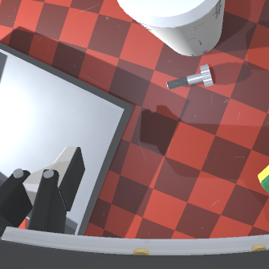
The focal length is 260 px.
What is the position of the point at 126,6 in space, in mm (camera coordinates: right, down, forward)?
(-5, -58, 108)

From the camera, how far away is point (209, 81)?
0.213 m

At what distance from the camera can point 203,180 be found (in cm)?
24.8

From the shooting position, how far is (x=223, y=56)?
220mm

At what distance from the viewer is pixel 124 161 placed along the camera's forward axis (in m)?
0.269

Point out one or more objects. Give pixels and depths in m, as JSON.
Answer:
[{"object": "bolt", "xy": [194, 78], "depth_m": 0.220}, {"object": "tray", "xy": [38, 124], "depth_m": 0.290}]

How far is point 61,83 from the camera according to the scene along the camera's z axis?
10.67 inches

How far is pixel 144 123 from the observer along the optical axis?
0.836 feet

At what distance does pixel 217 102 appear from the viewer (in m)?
0.230

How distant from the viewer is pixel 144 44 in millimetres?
240
